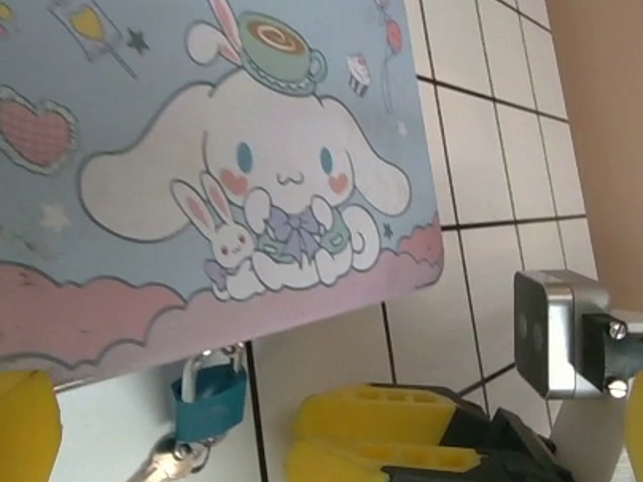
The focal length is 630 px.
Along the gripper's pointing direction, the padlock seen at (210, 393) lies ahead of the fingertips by 0.082 m.
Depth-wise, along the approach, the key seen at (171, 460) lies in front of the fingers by 0.079 m.
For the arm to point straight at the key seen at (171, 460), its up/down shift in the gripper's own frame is 0.112 m down.
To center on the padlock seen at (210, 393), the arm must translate left.
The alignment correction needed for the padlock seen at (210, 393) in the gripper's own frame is 0.042 m left and 0.084 m down.
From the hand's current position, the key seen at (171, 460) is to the left.
